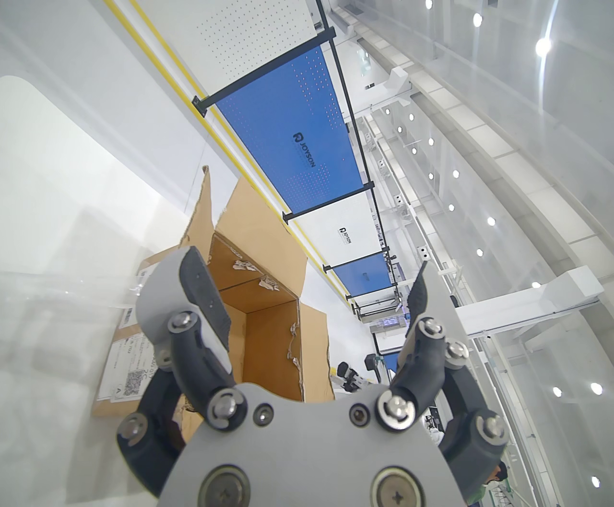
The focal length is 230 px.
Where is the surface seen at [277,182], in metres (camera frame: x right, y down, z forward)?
(-0.386, -0.793, 2.545)

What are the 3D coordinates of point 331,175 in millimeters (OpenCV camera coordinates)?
(214, -851, 2516)

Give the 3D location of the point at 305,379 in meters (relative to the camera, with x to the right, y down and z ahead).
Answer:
(-0.015, 0.267, 0.481)

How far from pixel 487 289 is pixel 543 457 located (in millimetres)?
3841

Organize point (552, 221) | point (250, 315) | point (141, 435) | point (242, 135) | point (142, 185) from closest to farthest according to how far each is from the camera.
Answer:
point (141, 435) → point (142, 185) → point (250, 315) → point (242, 135) → point (552, 221)

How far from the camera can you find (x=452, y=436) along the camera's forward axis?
6.9cm

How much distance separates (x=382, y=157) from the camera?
252.90 inches

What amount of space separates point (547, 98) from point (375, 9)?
552.1 centimetres

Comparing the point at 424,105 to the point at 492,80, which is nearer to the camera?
the point at 492,80

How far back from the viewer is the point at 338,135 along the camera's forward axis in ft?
7.16

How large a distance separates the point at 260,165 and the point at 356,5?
775.0 centimetres

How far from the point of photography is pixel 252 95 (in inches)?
73.77

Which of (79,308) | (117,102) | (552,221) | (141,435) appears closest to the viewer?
(141,435)

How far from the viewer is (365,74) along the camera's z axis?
19.313ft

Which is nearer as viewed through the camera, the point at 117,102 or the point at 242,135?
the point at 117,102

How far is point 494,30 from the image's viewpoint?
3.57 m

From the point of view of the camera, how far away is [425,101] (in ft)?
18.74

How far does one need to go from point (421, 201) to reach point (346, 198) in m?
4.71

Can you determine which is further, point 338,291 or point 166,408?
point 338,291

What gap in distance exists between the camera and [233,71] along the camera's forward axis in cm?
173.5

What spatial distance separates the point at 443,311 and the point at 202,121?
2.29m

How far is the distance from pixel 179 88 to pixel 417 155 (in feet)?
21.63

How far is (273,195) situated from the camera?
2692mm
